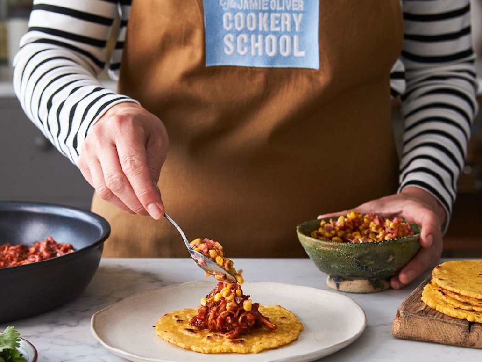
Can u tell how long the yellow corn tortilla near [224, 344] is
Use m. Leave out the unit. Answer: 0.143
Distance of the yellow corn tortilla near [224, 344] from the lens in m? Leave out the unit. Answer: 1.042
